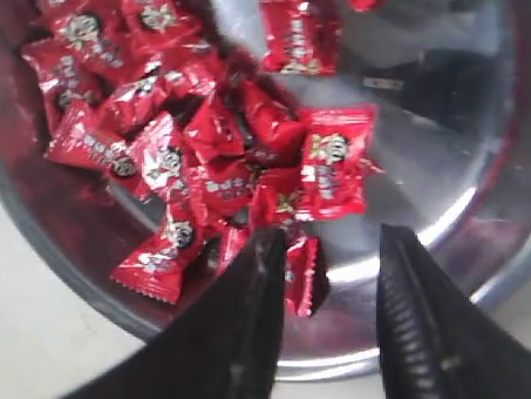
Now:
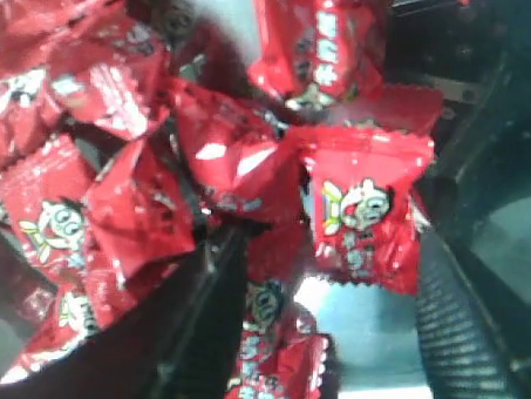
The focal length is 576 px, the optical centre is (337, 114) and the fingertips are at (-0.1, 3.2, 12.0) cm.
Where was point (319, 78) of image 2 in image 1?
[296, 54]
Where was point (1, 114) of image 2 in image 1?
[129, 101]
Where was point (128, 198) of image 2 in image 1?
[206, 124]
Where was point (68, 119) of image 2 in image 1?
[171, 97]
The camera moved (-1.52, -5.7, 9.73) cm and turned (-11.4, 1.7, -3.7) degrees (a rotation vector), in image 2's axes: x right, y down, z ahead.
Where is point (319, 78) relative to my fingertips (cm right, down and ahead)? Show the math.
Same point in image 1: (296, 54)
Lens distortion: small
With the camera's turn undone = (296, 54) rotated by (11.4, -1.7, 3.7) degrees = (285, -69)
Shift in y = -69 - 78 = -147 px
Pixels from centre = -69 - 114 = -183 px
Depth = (focal length * move down - pixels from centre * move ahead) / shift = (576 * (-5.7) - (-183) * 9.73) / (-147) = (-3283.2 - (-1780.59)) / (-147) = -1502.61 / (-147) = 10.2 cm
Right of the camera = (x - centre x) * depth / focal length = (319 - 337) * 10.2 / 576 = -0.3 cm
Down from the camera = (y - centre y) * depth / focal length = (78 - 114) * 10.2 / 576 = -0.6 cm
Offset = (right, down, depth) - fingertips = (-0.3, -0.6, 10.2) - (-0.1, 3.2, 12.0) = (-0.2, -3.8, -1.8) cm
Would the fingertips close on that exact spot? no
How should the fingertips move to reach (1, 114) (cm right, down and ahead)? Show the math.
Same point in image 1: (129, 101)
Lens distortion: small
With the camera's turn undone = (129, 101) rotated by (11.4, -1.7, 3.7) degrees = (109, -31)
Shift in y = -31 - 114 = -145 px
Pixels from centre = -31 - 114 = -145 px
Depth = (focal length * move down - pixels from centre * move ahead) / shift = (576 * (-5.7) - (-145) * 9.73) / (-145) = (-3283.2 - (-1410.85)) / (-145) = -1872.35 / (-145) = 12.9 cm
Right of the camera = (x - centre x) * depth / focal length = (1 - 337) * 12.9 / 576 = -7.5 cm
Down from the camera = (y - centre y) * depth / focal length = (114 - 114) * 12.9 / 576 = 0.0 cm
Offset = (right, down, depth) - fingertips = (-7.5, 0.0, 12.9) - (-0.1, 3.2, 12.0) = (-7.4, -3.2, 0.9) cm
Would the fingertips close on that exact spot? no
